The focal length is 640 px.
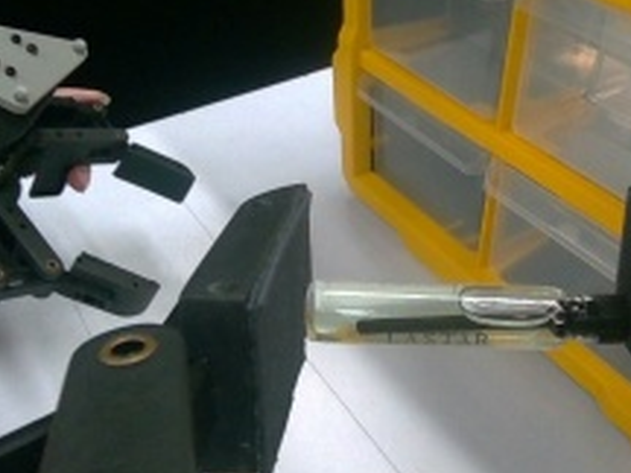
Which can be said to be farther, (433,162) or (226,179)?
(226,179)

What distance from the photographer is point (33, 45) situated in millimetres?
306

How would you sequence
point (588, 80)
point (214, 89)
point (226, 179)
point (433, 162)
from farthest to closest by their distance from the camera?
point (214, 89)
point (226, 179)
point (433, 162)
point (588, 80)

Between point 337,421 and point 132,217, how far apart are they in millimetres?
219

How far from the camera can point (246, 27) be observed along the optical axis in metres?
1.236

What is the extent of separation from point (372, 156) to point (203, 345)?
1.256 feet

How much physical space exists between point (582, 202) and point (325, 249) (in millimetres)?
192

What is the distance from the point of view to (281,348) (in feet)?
0.268

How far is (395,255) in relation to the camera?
0.421 metres

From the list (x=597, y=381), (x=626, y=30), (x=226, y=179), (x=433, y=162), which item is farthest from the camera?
(x=226, y=179)

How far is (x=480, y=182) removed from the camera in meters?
0.333

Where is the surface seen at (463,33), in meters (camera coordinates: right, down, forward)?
(0.077, -0.105, 0.317)

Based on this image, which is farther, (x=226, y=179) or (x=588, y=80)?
(x=226, y=179)

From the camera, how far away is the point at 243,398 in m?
0.074

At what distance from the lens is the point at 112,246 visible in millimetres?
445

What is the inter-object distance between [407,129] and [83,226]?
0.236m

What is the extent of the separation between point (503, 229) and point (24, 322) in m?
0.283

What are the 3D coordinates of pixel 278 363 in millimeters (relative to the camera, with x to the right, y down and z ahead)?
(-4, 16, 81)

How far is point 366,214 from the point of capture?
0.455 metres

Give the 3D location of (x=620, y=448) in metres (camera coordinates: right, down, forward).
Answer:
(0.154, 0.107, 0.306)

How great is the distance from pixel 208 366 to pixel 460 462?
0.270 meters

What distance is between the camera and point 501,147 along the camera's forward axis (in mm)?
311
